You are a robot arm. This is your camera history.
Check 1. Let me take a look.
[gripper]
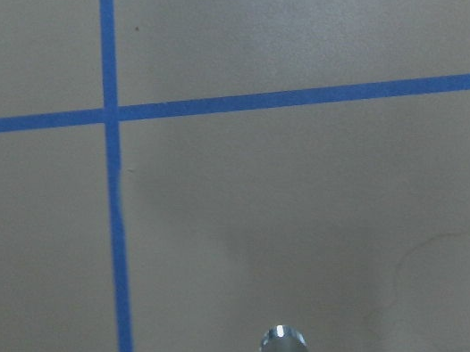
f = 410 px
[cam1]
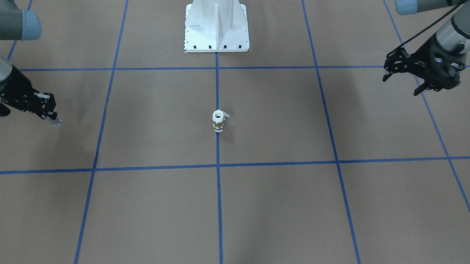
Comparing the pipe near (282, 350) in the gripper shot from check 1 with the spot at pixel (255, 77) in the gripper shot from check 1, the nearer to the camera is the pipe near (282, 350) in the gripper shot from check 1.
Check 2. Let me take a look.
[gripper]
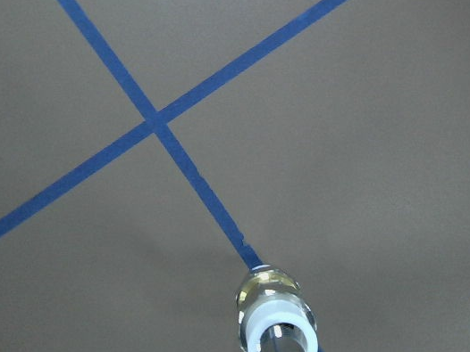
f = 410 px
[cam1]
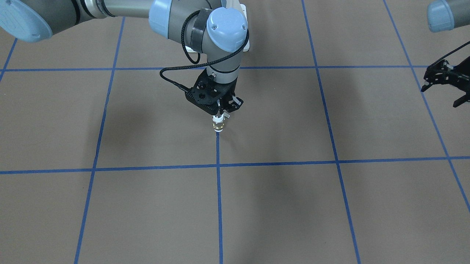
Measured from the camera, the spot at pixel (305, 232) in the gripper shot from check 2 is 0.288 meters away.
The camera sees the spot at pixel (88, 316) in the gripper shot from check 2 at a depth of 0.286 meters.
